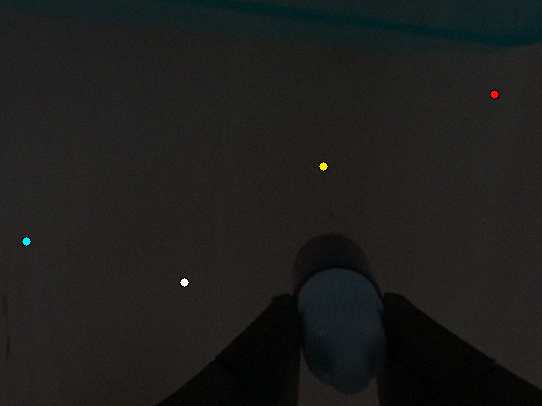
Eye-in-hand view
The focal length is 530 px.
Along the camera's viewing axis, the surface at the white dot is 17.4 cm out.
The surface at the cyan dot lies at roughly 17.0 cm from the camera.
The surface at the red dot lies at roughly 17.0 cm from the camera.
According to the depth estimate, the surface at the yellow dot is 17.0 cm from the camera.
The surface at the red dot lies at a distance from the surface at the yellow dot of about 6.0 cm.
